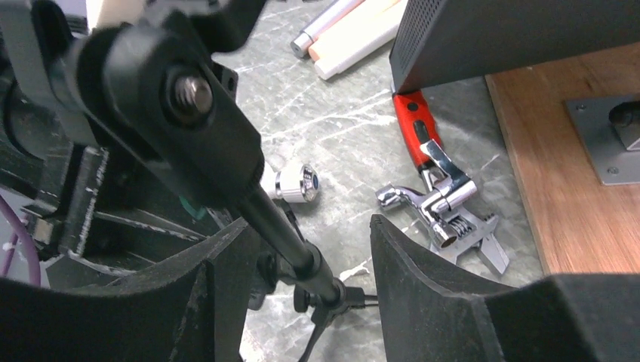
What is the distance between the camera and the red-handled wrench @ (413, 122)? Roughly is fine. 35 centimeters
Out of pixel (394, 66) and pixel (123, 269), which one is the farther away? pixel (394, 66)
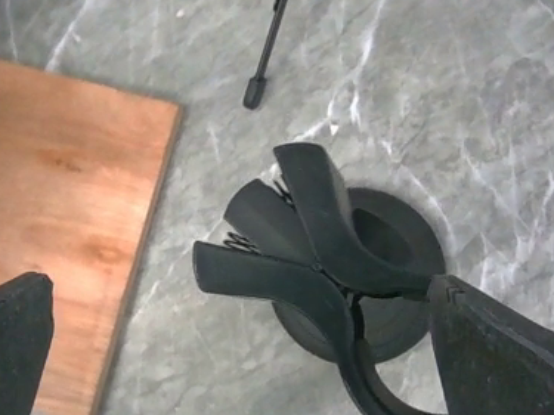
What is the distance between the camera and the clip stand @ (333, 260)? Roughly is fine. 17 centimeters
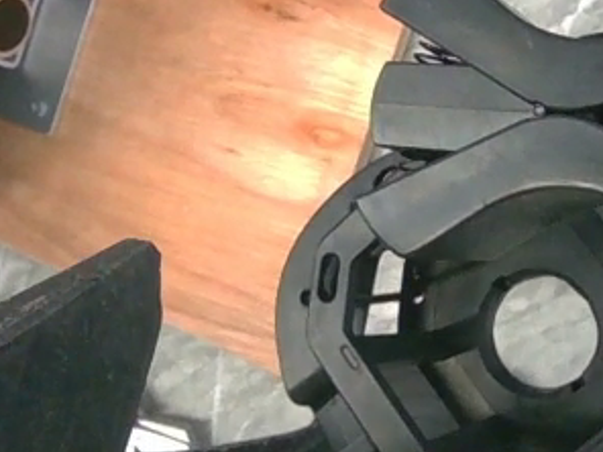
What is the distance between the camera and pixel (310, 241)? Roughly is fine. 22 centimeters
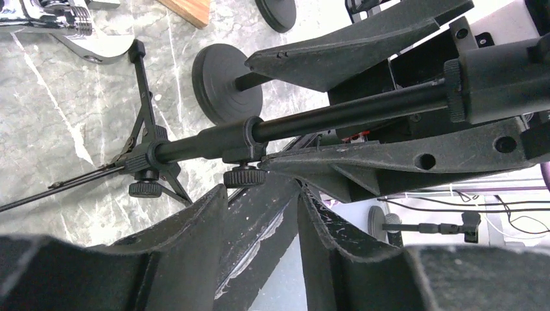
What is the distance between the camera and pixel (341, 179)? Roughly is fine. 18 centimeters
